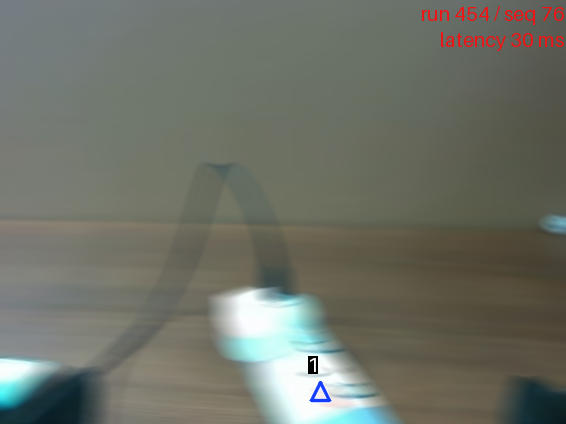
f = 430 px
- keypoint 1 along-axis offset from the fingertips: 0.166 m
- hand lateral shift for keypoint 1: 0.012 m to the right
